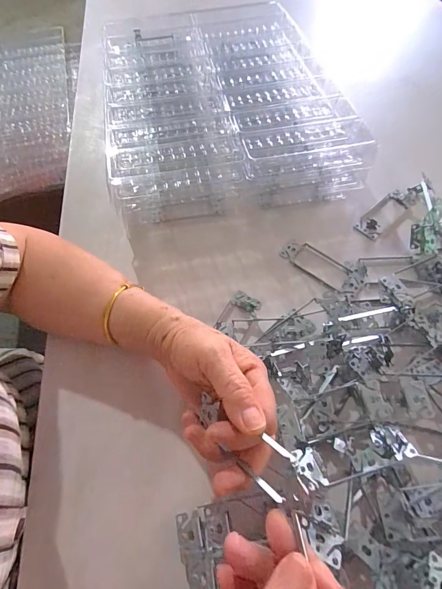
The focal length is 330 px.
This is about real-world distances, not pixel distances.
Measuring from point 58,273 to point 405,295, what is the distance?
0.385 metres

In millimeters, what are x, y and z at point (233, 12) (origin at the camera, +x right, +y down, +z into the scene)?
(22, -516, 536)

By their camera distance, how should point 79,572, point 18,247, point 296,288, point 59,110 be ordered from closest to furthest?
1. point 79,572
2. point 18,247
3. point 296,288
4. point 59,110

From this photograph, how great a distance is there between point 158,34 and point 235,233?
0.428 m

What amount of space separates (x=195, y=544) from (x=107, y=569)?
0.077 m

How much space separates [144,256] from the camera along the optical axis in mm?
431

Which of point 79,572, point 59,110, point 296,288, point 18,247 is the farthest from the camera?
point 59,110

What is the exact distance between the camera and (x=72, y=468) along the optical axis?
337 millimetres

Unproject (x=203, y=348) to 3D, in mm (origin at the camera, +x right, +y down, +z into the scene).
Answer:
(-15, 41, 269)

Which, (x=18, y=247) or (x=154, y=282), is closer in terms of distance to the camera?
(x=18, y=247)

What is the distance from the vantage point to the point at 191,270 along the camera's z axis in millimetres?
427

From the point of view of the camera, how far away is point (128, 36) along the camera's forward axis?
0.542 metres

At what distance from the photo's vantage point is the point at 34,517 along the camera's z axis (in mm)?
318

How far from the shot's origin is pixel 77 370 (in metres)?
0.366

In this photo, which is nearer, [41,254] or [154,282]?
[41,254]

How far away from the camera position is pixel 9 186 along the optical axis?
694 mm

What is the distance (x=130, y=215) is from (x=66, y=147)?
0.344 metres

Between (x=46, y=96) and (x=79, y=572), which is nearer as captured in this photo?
(x=79, y=572)

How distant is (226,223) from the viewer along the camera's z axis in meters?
0.461

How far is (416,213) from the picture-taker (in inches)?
18.55

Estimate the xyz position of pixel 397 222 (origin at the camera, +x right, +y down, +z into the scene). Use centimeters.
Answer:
(24.7, -10.6, 46.2)

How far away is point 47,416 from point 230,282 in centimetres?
25.3

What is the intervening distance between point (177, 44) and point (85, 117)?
0.218m
